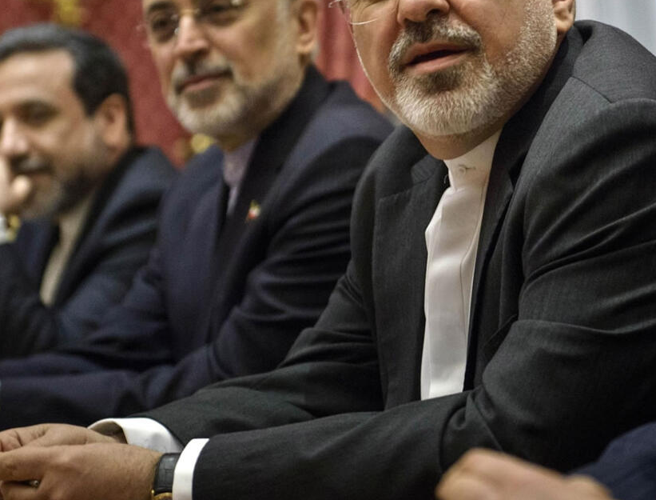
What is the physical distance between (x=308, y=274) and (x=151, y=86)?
2416mm

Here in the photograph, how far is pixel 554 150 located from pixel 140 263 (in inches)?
91.4

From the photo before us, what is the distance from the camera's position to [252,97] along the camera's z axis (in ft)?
10.6

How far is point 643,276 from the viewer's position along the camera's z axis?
1.52m

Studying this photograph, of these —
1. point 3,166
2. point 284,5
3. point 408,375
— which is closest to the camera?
point 408,375

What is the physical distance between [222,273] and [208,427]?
1097 mm

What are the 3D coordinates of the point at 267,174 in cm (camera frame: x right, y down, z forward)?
(-15, -19, 303)

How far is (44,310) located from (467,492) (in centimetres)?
263

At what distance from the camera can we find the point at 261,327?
2691mm

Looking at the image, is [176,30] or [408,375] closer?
[408,375]

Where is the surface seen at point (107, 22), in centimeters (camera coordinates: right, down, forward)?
(-91, -94, 491)

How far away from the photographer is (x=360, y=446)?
5.13 feet

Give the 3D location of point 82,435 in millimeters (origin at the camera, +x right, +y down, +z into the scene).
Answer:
(-363, 274, 1783)

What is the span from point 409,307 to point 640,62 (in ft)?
1.81

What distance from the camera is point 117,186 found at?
4.00 meters

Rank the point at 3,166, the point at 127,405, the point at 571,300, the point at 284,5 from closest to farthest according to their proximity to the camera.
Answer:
the point at 571,300
the point at 127,405
the point at 284,5
the point at 3,166

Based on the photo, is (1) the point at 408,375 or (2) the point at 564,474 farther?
(1) the point at 408,375

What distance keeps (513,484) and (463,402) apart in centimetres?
59

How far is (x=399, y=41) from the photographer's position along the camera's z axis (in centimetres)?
199

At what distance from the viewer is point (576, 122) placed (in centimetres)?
165

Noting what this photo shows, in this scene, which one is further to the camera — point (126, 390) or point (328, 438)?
point (126, 390)

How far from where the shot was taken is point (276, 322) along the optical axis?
269cm

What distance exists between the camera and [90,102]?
4.25 m
